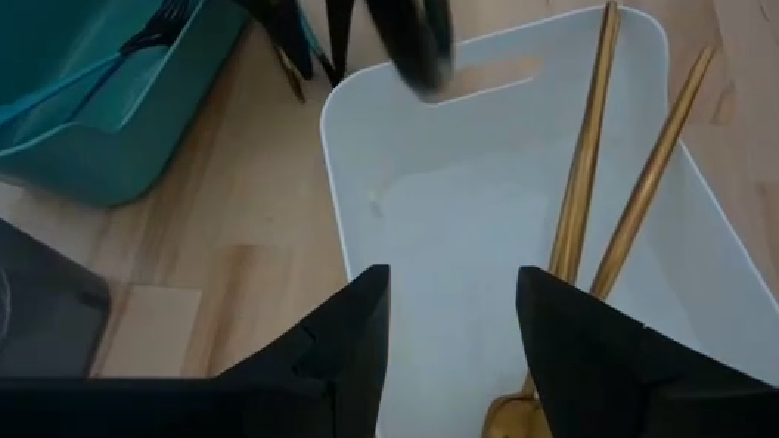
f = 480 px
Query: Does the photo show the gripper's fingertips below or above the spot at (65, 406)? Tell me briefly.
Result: The gripper's fingertips appear above the spot at (65, 406) in the photo.
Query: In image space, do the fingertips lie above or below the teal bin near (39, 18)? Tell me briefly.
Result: The fingertips appear below the teal bin near (39, 18) in the image.
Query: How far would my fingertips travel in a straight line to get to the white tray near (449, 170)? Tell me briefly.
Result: Distance is 15.3 centimetres.
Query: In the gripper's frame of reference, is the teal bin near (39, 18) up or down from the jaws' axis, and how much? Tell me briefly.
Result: Around 6.8 centimetres up, I think.
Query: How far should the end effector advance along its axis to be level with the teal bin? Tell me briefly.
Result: Something like 25.5 centimetres.
